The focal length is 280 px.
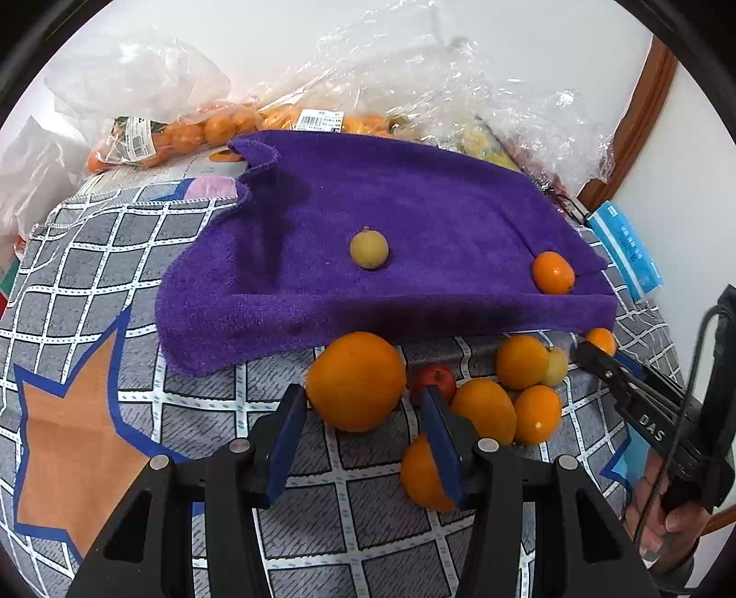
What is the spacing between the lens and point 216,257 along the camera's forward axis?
4.71 inches

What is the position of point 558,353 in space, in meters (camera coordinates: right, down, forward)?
(0.131, 0.023, 0.156)

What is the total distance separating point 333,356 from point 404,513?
8.1 centimetres

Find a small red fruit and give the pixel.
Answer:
(433, 377)

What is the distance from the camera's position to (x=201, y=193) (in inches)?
7.82

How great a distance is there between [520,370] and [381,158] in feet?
0.77

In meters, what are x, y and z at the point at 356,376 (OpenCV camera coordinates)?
(-0.002, 0.022, 0.108)

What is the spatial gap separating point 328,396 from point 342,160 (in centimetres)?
23.0

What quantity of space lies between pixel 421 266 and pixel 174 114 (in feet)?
0.78

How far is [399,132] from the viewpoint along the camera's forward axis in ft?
0.97

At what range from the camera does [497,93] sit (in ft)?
0.83

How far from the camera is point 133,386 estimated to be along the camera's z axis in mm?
103

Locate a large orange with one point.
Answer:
(355, 382)

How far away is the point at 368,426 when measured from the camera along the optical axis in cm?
11.4

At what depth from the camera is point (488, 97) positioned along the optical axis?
0.26 m

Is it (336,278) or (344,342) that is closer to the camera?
(344,342)

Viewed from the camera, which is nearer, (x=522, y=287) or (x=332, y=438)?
(x=332, y=438)

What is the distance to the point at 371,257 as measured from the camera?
171mm
